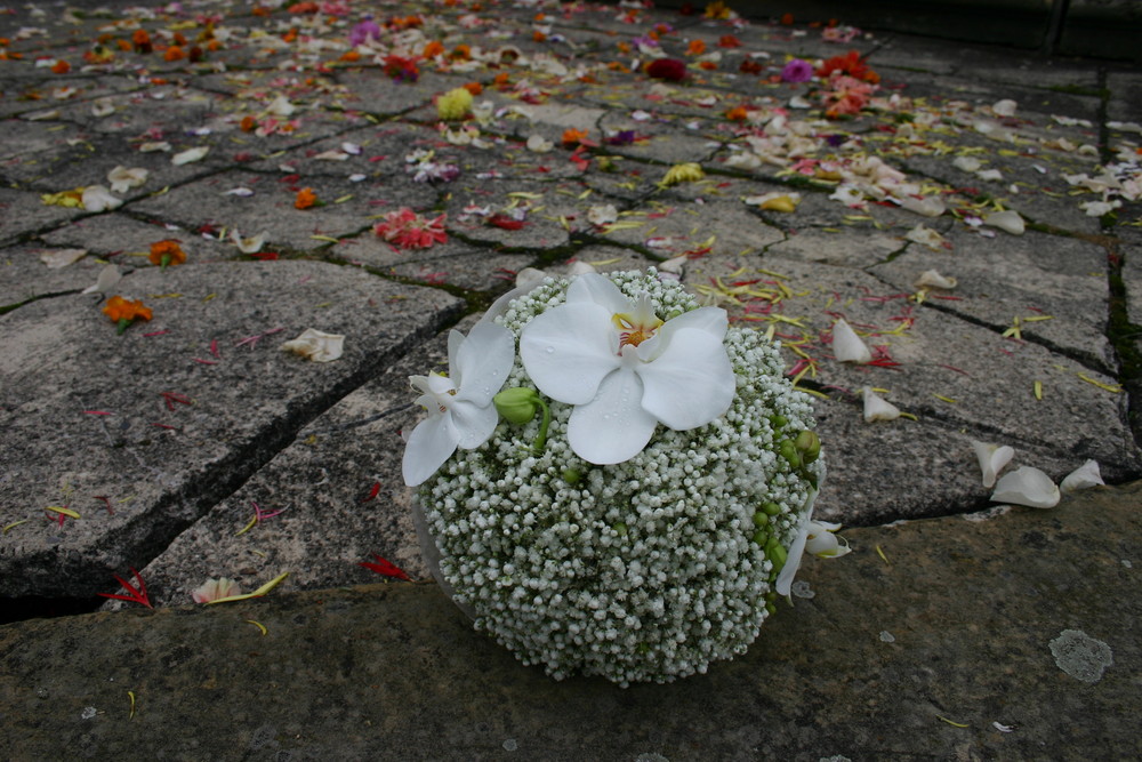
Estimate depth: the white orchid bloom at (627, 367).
45.3 cm
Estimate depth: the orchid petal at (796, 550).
48.0 cm
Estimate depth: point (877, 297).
83.1 cm
